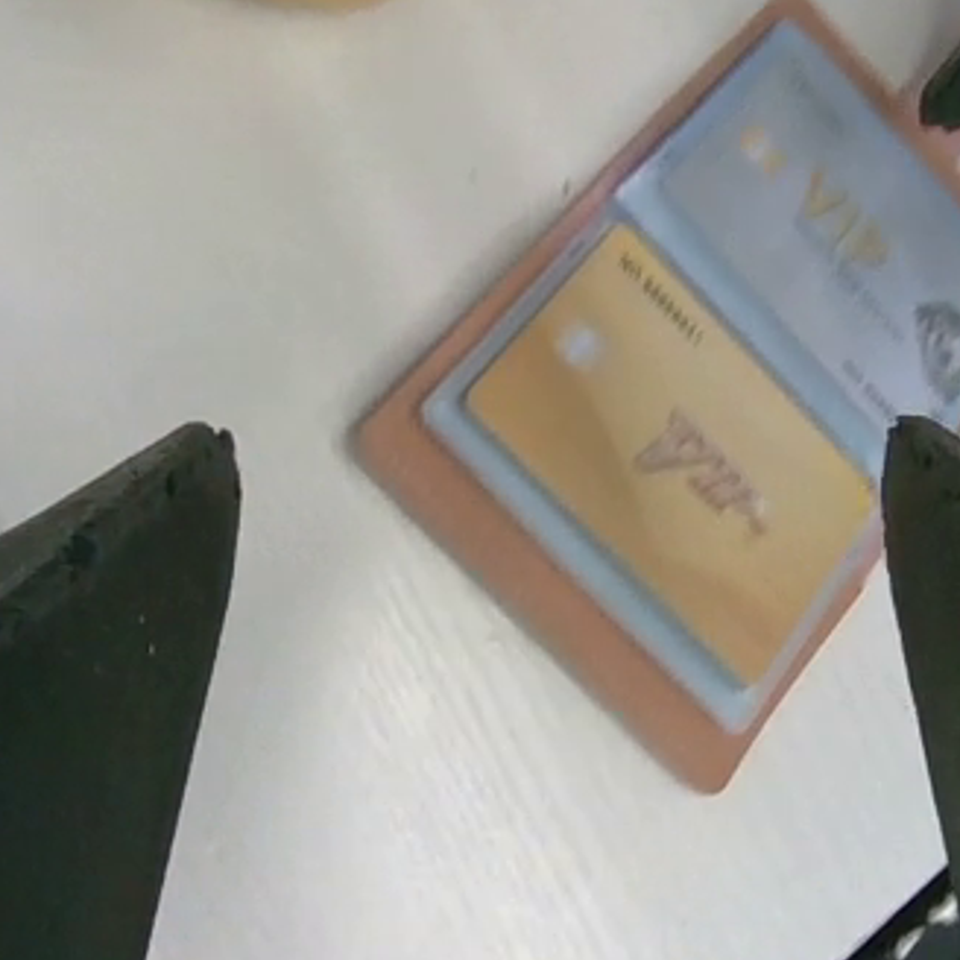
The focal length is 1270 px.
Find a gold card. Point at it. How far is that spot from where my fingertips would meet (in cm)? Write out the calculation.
Where the fingertips would meet: at (556, 452), depth ~ 14.9 cm
Gold card: at (633, 408), depth ~ 26.0 cm
Forward = object depth - fingertip depth = 26.0 - 14.9 = 11.1 cm
Right of the fingertips ~ 1.4 cm
Down from the fingertips ~ 0.5 cm
Total distance = sqrt(forward**2 + right**2 + down**2) = sqrt(11.1**2 + 1.4**2 + 0.5**2) = 11.2 cm
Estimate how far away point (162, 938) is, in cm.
21.0
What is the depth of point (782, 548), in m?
0.27
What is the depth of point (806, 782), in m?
0.27
